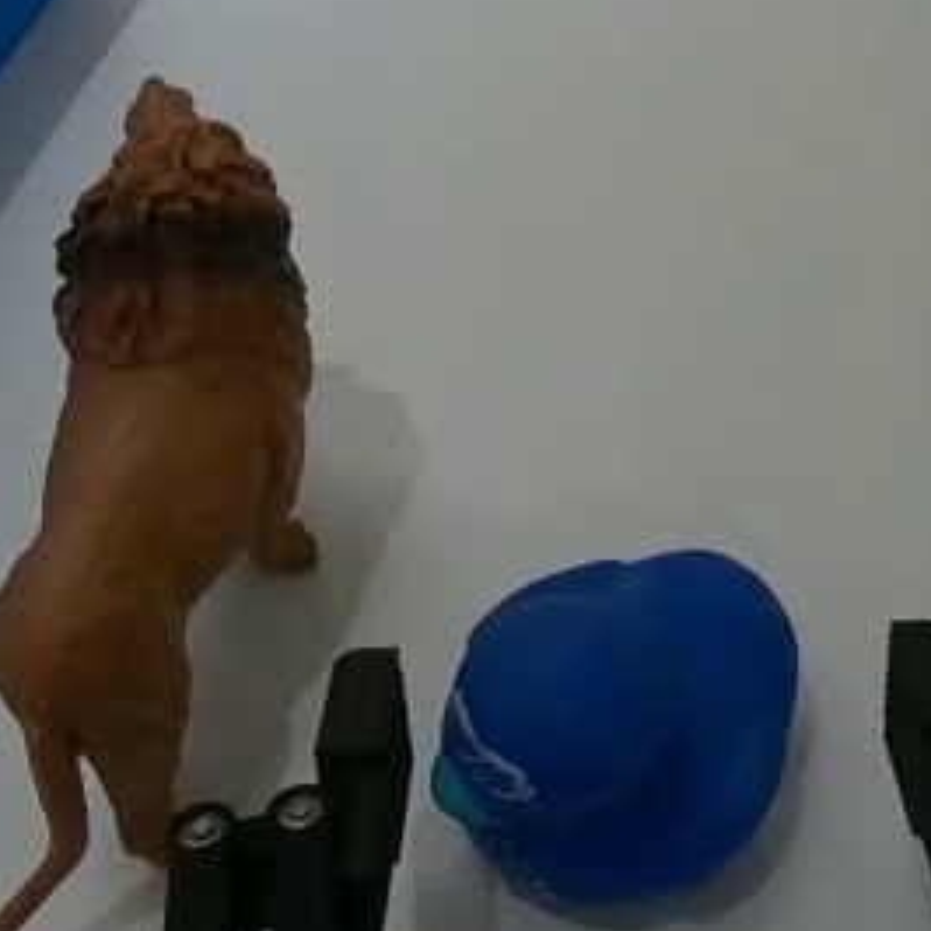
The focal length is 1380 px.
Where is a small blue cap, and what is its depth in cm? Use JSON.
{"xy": [621, 722], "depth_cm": 17.4}
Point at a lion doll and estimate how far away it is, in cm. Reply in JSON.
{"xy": [162, 495], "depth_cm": 17.5}
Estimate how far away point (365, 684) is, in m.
0.160
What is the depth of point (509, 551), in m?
0.222
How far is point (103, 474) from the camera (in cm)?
17.4
